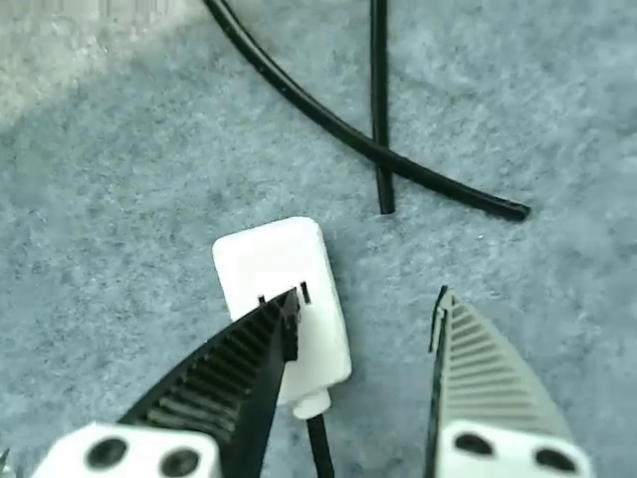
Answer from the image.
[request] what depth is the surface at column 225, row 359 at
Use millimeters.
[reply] 99
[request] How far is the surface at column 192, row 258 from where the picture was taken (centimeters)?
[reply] 13.1
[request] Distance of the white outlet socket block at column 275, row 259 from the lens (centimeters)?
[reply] 12.3
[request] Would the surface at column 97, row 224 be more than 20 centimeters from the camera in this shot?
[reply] No.
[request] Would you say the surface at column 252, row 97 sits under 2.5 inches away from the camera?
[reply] No.
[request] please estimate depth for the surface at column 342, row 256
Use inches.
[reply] 5.0
